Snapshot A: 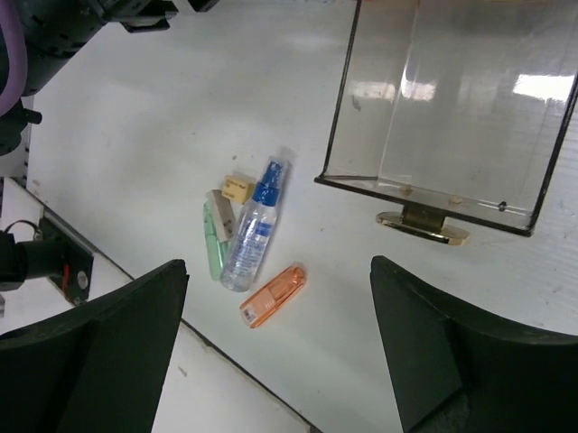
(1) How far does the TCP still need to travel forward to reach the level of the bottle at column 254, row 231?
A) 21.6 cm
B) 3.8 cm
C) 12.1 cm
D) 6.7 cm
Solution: C
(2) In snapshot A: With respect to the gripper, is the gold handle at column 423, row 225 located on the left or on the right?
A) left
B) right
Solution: B
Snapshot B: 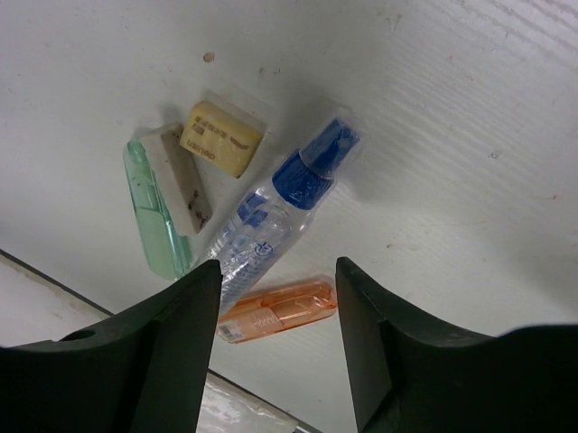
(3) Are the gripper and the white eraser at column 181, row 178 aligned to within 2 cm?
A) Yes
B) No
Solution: B
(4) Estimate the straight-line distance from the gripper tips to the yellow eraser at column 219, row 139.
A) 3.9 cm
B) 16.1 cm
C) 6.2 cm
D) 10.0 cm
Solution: C
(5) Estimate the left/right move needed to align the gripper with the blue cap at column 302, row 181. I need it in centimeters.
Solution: 1.0 cm right.
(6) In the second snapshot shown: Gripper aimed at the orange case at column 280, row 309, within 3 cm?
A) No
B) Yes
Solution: A
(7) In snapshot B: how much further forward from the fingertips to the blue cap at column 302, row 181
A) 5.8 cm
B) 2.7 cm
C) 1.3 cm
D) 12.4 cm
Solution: B
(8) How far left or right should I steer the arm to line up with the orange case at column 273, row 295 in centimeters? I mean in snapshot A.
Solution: 1.1 cm left.
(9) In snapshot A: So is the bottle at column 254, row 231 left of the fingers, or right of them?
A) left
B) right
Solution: A
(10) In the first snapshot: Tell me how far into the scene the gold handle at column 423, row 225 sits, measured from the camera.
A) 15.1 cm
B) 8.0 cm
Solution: A
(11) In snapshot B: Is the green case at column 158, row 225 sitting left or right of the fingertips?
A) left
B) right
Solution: A
